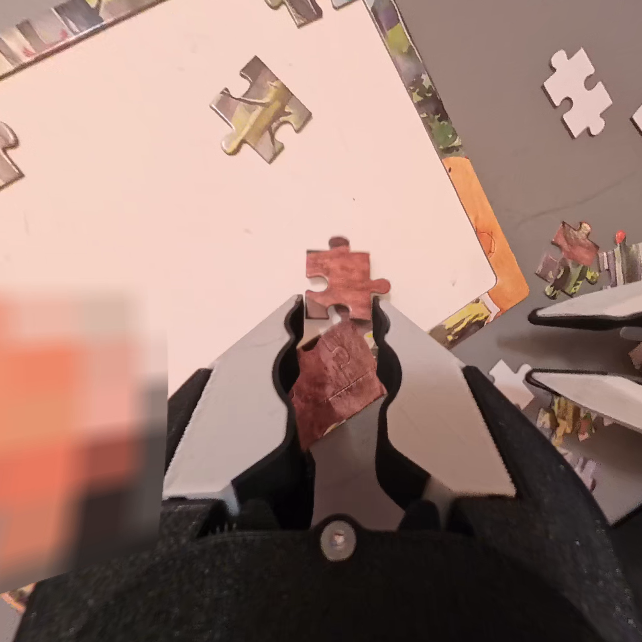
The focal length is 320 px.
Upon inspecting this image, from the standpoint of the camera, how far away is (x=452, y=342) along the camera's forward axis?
6.92 inches

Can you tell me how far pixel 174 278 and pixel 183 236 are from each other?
0.019 meters

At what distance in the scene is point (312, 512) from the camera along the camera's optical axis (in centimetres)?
17.2

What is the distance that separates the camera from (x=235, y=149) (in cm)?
15.5

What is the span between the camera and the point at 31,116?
0.144 meters

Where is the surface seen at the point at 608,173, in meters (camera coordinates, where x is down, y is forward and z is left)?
(-0.086, 0.180, -0.169)

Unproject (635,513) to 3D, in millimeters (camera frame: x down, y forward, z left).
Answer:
(131, 200, -215)

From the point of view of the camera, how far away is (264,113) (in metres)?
0.155

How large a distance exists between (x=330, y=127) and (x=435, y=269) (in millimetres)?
88

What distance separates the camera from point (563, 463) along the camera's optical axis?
0.063 m

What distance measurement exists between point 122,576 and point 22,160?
167 mm

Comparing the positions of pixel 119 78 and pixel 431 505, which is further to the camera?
pixel 119 78

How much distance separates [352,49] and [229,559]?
20.0 centimetres

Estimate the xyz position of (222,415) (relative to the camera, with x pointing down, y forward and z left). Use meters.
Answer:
(0.023, 0.079, 0.023)

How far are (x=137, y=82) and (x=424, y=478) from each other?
0.186m

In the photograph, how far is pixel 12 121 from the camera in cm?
14.4

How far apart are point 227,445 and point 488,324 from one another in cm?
16.0

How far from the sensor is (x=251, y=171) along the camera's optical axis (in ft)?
0.513

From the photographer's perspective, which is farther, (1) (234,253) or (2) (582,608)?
(1) (234,253)

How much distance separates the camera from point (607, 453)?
0.195 metres
